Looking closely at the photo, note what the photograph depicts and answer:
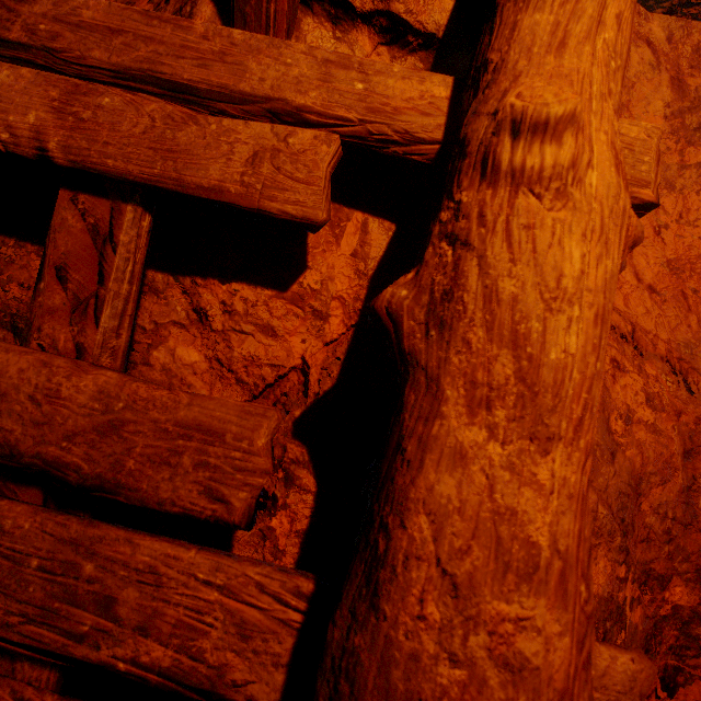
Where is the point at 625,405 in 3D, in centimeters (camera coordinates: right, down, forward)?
(94, 19, 120)

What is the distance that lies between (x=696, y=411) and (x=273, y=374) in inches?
61.7

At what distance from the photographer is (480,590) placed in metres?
0.45

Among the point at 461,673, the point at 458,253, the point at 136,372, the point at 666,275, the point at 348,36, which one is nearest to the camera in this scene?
the point at 461,673

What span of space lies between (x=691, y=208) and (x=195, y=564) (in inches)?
89.6

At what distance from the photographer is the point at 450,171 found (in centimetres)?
69

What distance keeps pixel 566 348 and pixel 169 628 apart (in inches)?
34.2

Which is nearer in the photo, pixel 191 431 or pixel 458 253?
pixel 458 253

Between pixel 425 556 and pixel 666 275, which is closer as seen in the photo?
pixel 425 556

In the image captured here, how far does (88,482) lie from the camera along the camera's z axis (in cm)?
71

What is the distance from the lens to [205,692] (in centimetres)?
66

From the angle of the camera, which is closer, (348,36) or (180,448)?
(180,448)

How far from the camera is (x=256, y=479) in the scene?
73 cm

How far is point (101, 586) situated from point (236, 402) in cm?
43

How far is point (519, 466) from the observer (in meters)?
0.49

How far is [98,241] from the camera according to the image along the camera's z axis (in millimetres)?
913

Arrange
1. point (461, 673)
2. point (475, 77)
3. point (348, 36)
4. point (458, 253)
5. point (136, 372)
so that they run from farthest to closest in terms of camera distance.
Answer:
1. point (348, 36)
2. point (136, 372)
3. point (475, 77)
4. point (458, 253)
5. point (461, 673)

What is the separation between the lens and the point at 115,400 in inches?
29.3

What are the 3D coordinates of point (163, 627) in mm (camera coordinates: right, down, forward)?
(-359, 532, 674)

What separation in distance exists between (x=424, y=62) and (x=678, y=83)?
132cm

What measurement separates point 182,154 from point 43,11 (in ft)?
1.99

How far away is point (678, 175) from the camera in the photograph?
1582mm

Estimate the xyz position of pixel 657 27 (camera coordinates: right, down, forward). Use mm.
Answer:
(1441, -1513, 1644)
